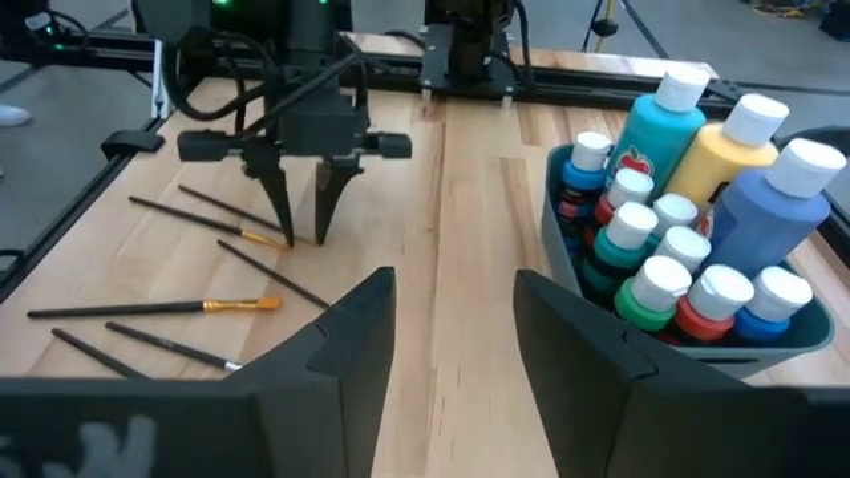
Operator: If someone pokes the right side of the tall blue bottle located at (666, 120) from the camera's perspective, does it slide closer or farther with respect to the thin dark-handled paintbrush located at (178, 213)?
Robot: closer
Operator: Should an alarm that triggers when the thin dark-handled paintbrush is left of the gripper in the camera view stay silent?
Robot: no
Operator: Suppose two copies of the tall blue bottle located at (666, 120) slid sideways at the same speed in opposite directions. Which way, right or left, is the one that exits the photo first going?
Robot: right
